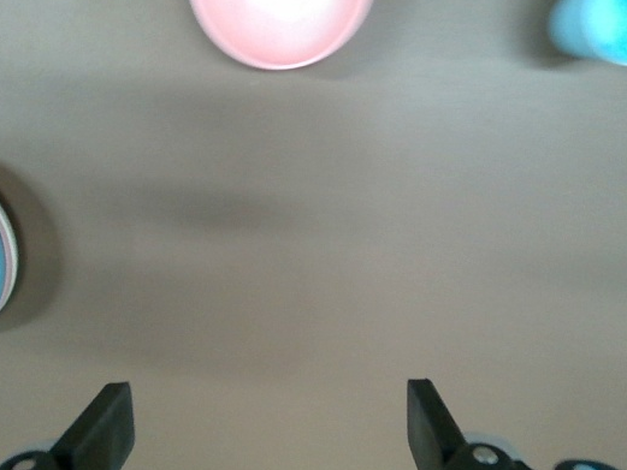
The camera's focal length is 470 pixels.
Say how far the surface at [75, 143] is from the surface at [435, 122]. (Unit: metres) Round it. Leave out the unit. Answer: 0.34
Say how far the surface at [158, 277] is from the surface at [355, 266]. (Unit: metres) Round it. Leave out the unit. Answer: 0.20
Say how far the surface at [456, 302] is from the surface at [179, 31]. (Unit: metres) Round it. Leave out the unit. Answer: 0.36
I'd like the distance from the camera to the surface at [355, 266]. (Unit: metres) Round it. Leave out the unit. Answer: 0.46
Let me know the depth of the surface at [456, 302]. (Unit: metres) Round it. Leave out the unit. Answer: 0.47
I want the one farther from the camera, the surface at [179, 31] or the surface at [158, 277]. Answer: surface at [158, 277]
